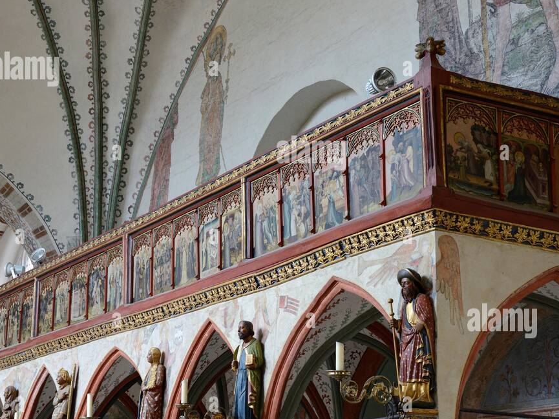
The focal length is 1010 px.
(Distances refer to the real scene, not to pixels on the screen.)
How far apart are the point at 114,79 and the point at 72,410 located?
671 cm

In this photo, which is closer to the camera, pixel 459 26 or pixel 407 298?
pixel 407 298

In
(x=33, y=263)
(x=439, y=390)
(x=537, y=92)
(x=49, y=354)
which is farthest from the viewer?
(x=33, y=263)

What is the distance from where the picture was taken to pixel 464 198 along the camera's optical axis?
8797 millimetres

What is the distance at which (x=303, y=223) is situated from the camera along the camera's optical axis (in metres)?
10.5

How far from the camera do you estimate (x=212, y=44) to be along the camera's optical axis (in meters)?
17.5

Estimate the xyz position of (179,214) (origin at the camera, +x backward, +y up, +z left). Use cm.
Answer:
(-1296, -6, 128)

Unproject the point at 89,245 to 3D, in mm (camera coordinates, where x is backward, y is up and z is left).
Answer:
(-15061, -534, 2811)

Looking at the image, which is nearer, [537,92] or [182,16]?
[537,92]

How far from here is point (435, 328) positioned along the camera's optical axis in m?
8.35

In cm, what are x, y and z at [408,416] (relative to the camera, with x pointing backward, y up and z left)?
(-822, -168, -105)

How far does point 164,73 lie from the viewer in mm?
18424

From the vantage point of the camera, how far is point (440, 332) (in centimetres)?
834

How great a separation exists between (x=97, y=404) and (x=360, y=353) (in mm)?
3855

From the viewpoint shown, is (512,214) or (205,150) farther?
(205,150)

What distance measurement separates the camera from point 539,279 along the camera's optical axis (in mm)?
9121

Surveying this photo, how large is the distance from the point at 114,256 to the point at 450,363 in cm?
721

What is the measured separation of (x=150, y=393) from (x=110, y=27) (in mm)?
8130

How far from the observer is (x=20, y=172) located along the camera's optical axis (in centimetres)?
1955

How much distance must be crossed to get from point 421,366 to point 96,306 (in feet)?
24.3

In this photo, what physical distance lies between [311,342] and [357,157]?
6.93 feet

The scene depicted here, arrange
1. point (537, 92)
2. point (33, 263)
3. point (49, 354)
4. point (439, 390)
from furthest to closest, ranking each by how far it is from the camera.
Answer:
point (33, 263) > point (49, 354) > point (537, 92) > point (439, 390)

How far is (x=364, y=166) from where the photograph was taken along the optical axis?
31.8 ft
